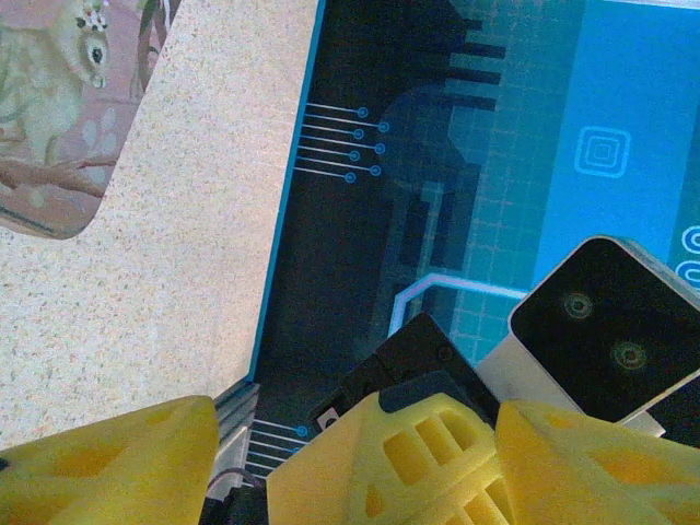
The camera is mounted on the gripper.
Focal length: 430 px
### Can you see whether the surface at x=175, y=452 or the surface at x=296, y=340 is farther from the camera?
the surface at x=296, y=340

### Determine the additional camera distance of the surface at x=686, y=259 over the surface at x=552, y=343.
~51.3 centimetres

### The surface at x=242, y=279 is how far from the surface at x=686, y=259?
~65.7 centimetres

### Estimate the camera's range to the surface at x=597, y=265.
~11.8 centimetres

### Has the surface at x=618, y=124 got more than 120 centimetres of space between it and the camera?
nope

